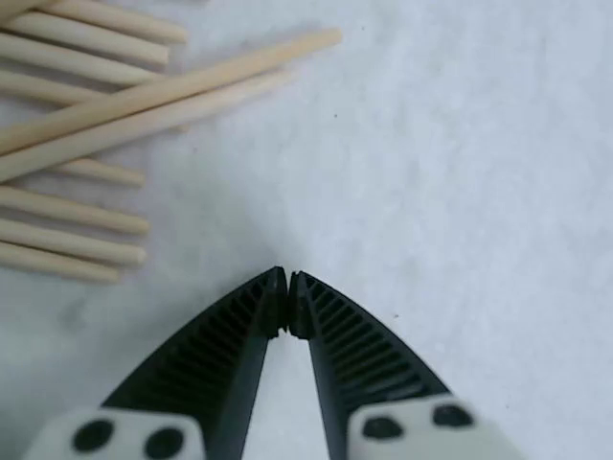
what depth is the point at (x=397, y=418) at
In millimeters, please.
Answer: 76 millimeters.
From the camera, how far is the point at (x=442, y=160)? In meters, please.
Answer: 0.163 meters.
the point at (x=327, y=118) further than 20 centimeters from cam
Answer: No.
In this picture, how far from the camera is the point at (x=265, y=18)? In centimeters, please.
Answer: 13.8 centimeters.
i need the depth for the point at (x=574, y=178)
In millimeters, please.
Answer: 177 millimeters.
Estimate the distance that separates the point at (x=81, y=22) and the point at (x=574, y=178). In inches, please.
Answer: 7.2 inches.
